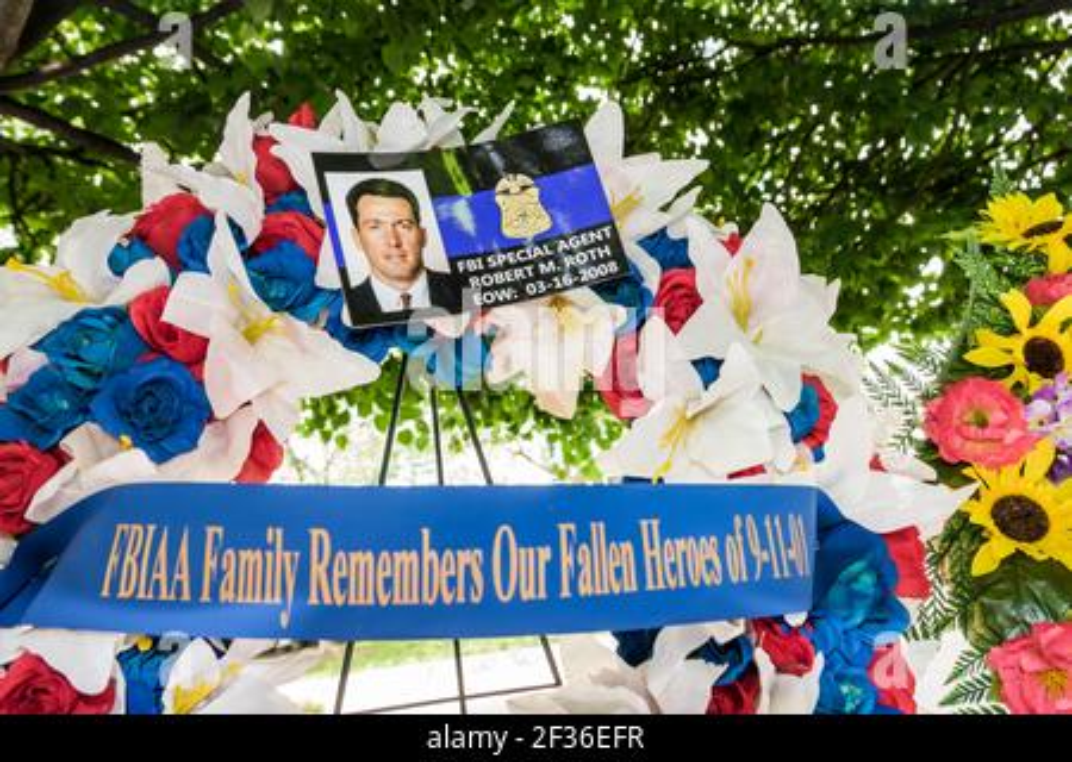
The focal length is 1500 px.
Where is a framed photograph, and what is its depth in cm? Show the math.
Pixel: (468, 225)
Opposite edges: (332, 236), (611, 213)
Span in the image = √((611 - 332)² + (236 - 213)²) = 280 px
Actual span ≈ 28.0 cm
Depth = focal length × actual span / span in the image = 1500 × 28.0 / 280 = 150.0 cm
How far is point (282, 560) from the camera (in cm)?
128.9
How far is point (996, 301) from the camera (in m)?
1.74
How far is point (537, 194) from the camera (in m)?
1.53
